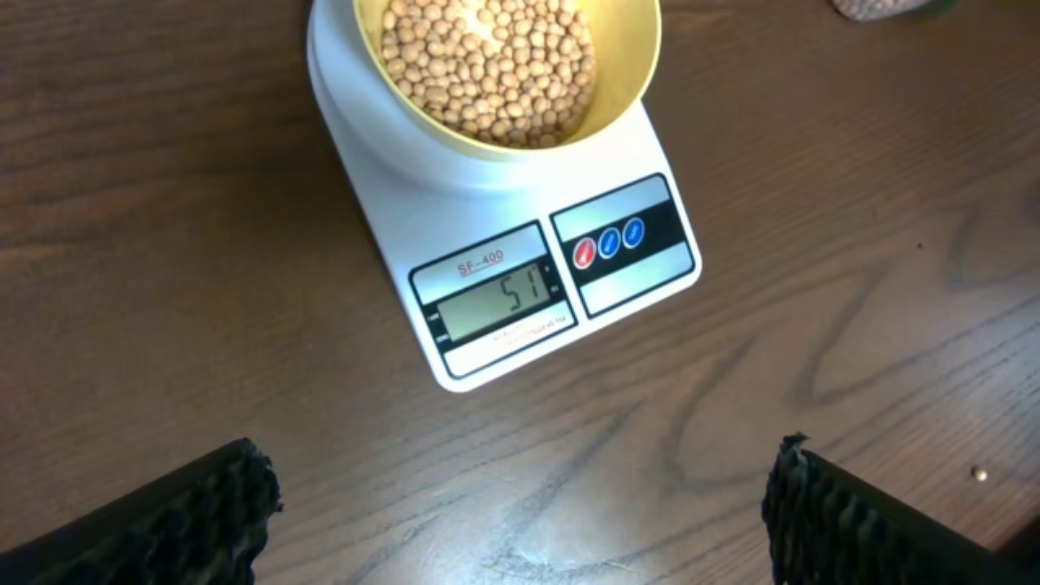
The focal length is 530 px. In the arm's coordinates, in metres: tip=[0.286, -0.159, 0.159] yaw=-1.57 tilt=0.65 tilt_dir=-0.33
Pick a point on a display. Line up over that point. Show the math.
Display: pixel (507, 294)
Going straight down, the gripper lands at: (440, 413)
Offset right in the picture ~ 0.028 m
Offset up in the picture ~ 0.056 m
Picture right, in the arm's axes = (cos(yaw), sin(yaw)) = (cos(-1.57), sin(-1.57)) = (0.001, -1.000)
Picture up, in the arm's axes = (-sin(yaw), cos(yaw)) = (1.000, 0.001)
Move = offset right * picture right + offset up * picture up = 0.028 * (0.001, -1.000) + 0.056 * (1.000, 0.001) = (0.056, -0.028) m
Goal = tip + move = (0.286, -0.159) + (0.056, -0.028) = (0.342, -0.187) m
Length of the move = sqrt(0.056**2 + (-0.028)**2) = 0.063 m
Lined up already (within 0.02 m)? 0.063 >= 0.02, so no
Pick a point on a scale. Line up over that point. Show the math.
Scale: pixel (537, 246)
Going straight down, the gripper lands at: (440, 413)
Offset right in the picture ~ 0.041 m
Offset up in the picture ~ 0.079 m
Picture right, in the arm's axes = (cos(yaw), sin(yaw)) = (cos(-1.57), sin(-1.57)) = (0.001, -1.000)
Picture up, in the arm's axes = (-sin(yaw), cos(yaw)) = (1.000, 0.001)
Move = offset right * picture right + offset up * picture up = 0.041 * (0.001, -1.000) + 0.079 * (1.000, 0.001) = (0.079, -0.041) m
Goal = tip + move = (0.286, -0.159) + (0.079, -0.041) = (0.365, -0.200) m
Length of the move = sqrt(0.079**2 + (-0.041)**2) = 0.089 m
Lined up already (within 0.02 m)? 0.089 >= 0.02, so no
